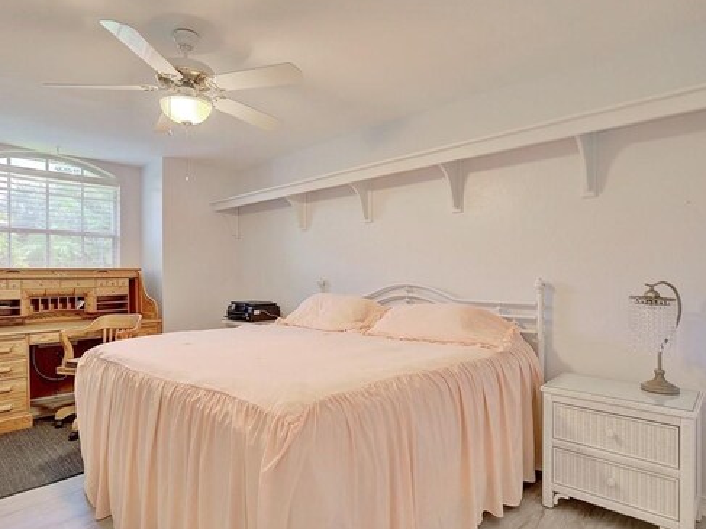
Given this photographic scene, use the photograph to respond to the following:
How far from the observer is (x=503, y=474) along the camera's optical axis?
2.26 m

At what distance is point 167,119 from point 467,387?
2.07 m

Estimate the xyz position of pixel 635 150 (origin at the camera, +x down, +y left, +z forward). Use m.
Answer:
(-0.62, -1.53, 2.52)

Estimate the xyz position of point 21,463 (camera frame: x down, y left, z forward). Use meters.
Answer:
(1.31, 2.19, 2.62)

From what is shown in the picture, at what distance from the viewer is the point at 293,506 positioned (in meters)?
1.25

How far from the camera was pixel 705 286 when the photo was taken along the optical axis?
2317 mm

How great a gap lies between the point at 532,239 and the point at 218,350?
204 centimetres

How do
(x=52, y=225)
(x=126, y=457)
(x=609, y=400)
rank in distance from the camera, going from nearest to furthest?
1. (x=126, y=457)
2. (x=609, y=400)
3. (x=52, y=225)

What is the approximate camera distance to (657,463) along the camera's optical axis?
6.73ft

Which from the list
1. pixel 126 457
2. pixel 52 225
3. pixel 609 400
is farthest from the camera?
pixel 52 225

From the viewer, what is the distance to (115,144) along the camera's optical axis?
3.77 metres

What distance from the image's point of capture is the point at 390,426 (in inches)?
62.4

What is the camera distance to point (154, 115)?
311 cm

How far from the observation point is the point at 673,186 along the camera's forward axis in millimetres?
2411

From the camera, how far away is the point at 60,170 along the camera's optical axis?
411 centimetres

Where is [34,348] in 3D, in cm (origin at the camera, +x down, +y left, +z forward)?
(79, 300, 376)

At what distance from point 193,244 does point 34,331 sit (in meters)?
1.70

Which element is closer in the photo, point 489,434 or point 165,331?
point 489,434

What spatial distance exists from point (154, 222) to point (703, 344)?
451cm

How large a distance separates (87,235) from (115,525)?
328cm

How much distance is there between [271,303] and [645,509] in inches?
125

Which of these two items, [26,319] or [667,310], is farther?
[26,319]

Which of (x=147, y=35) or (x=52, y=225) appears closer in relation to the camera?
(x=147, y=35)
